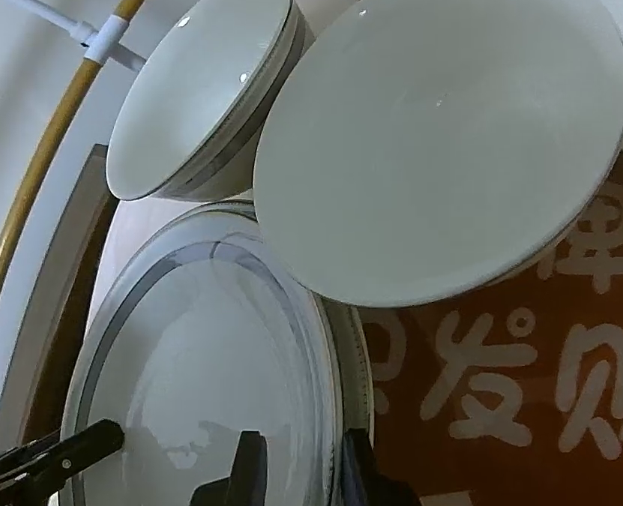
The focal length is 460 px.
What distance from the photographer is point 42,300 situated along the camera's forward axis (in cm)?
124.8

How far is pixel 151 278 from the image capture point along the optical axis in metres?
0.21

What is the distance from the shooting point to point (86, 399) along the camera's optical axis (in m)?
0.22

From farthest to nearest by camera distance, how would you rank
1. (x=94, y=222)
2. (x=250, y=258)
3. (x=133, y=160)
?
(x=94, y=222) > (x=133, y=160) > (x=250, y=258)

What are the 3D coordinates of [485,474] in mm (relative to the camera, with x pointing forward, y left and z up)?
(124, -55, -66)

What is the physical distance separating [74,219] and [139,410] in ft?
4.12

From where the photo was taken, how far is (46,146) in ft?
3.32

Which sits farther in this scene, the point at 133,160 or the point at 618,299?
the point at 133,160

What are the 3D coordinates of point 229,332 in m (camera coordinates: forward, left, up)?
(0.180, 0.033, -0.031)

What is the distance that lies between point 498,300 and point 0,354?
64.24 inches

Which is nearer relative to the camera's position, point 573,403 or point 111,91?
point 573,403

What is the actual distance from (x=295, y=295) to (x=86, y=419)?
158 millimetres

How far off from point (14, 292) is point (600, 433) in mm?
1603

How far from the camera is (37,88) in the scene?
3.865ft

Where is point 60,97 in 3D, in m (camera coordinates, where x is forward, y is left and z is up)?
(1.235, 0.763, 0.516)

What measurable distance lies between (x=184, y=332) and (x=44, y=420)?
1291 mm

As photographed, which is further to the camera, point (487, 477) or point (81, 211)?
point (81, 211)

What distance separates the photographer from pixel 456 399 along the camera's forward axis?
139 millimetres

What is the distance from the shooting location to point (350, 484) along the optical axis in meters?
0.09

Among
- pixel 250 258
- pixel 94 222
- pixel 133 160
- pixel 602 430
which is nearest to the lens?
pixel 602 430

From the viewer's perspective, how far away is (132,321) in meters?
0.22

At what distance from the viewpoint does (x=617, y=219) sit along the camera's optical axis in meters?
0.13

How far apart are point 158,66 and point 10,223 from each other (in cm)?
99.2
